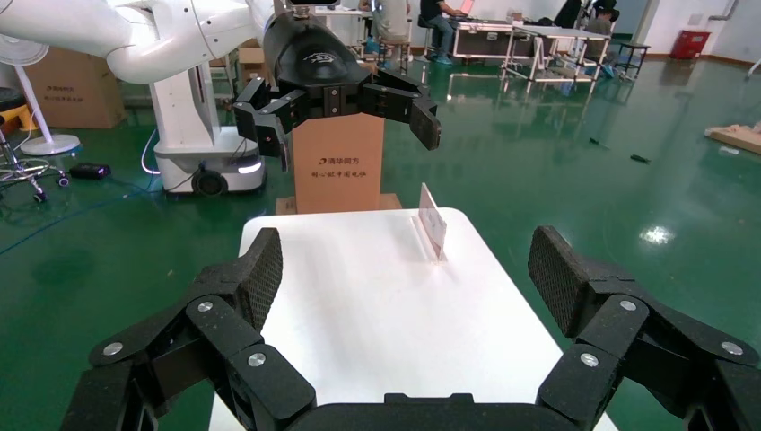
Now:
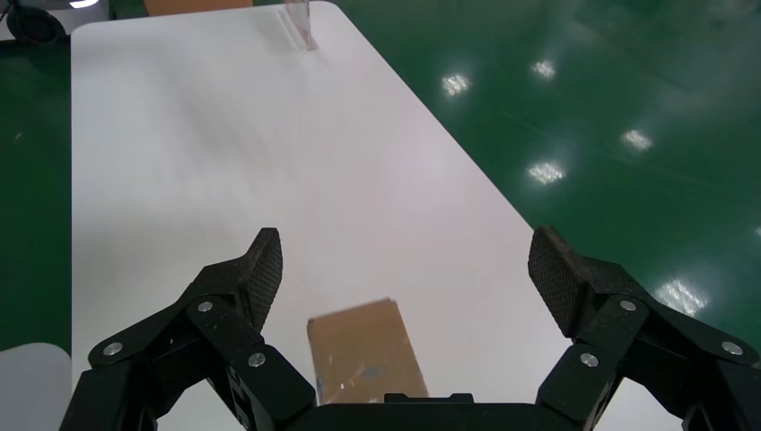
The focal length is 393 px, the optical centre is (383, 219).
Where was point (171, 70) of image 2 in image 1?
[315, 268]
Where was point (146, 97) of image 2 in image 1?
[290, 294]
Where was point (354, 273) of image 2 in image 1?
out of view
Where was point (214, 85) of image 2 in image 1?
[349, 290]
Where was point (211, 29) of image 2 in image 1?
[352, 229]
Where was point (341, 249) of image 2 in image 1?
out of view
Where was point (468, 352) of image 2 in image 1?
out of view
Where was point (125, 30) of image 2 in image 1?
[283, 223]
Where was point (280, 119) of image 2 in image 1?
[406, 339]
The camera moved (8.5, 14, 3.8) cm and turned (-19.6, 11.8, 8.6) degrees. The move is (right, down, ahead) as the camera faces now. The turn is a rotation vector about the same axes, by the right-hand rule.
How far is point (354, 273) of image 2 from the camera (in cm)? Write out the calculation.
In image 1: out of view, so can't triangulate
Depth ~ 50.0 cm
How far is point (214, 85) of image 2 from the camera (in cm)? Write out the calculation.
In image 1: (349, 290)
Lens distortion: small
Corrected for the turn = (349, 290) rotated by (19.6, -11.8, -8.6) degrees = (266, 165)
Disparity in y = 165 - 85 = 80 px
Pixels from centre = 165 - 219 = -54 px
Depth = (focal length * move down - pixels from centre * move ahead) / disparity = (393 * 14 - (-54) * 3.8) / 80 = (5502 - (-205.2)) / 80 = 5707.2 / 80 = 71.3 cm
